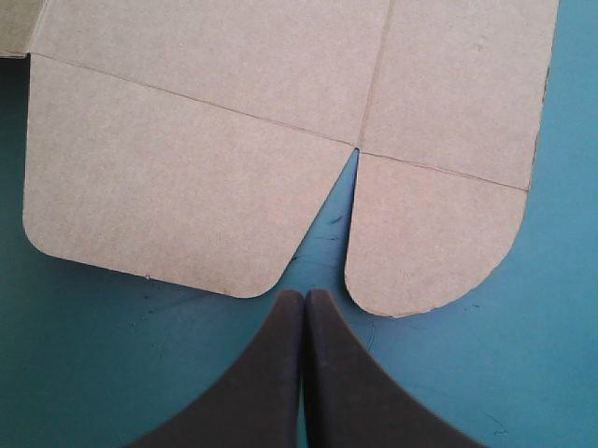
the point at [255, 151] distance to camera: 10.1 inches
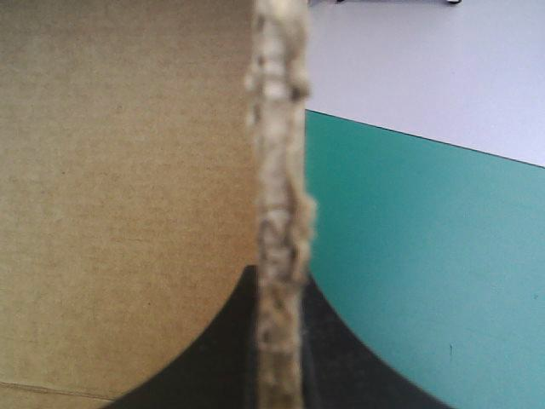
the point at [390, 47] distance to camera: 25.0 inches
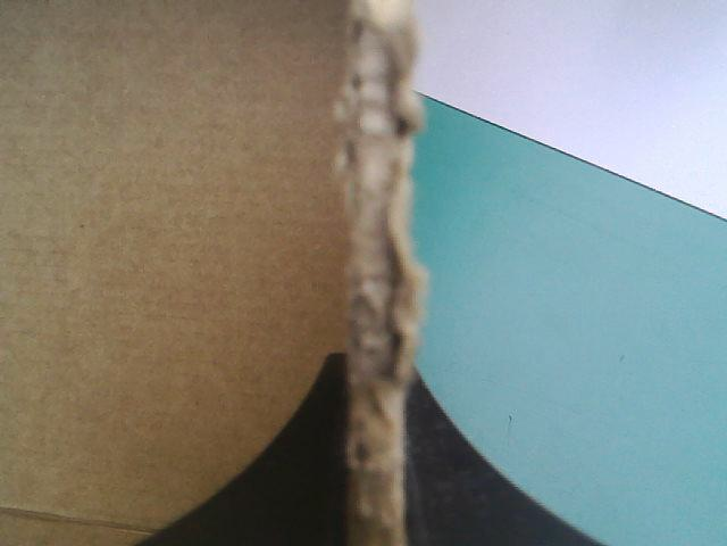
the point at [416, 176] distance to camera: 18.7 inches
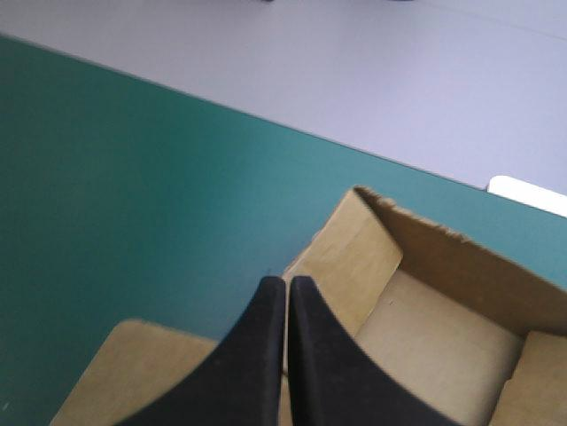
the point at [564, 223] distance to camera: 22.6 inches
